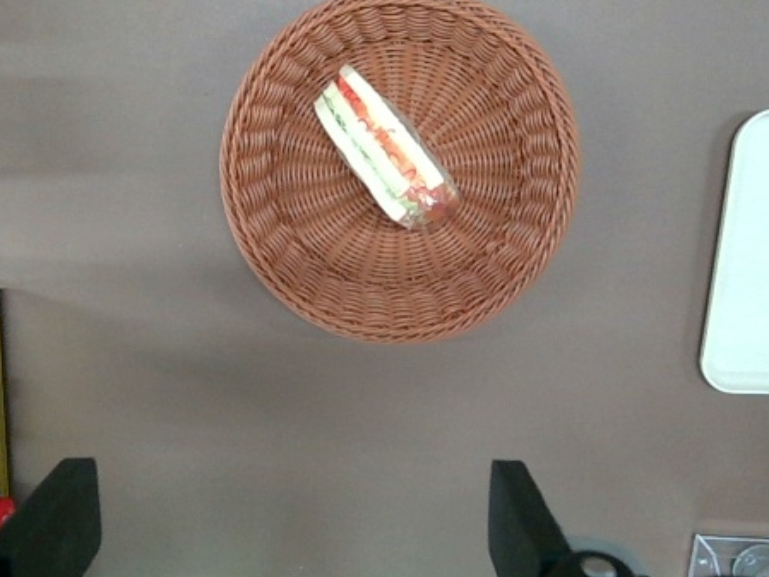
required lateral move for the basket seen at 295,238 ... Left
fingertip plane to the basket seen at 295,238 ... 44.1 cm
